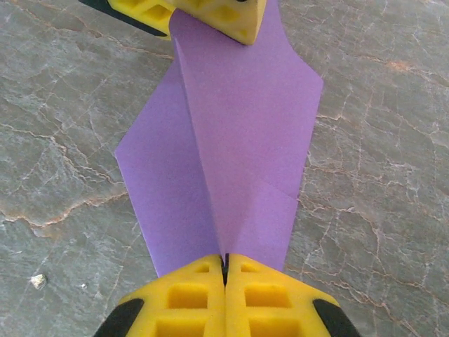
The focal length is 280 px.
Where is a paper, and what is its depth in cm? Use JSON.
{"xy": [212, 154], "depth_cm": 13.3}
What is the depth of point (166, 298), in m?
0.067
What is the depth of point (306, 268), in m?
0.124
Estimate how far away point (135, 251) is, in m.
0.119
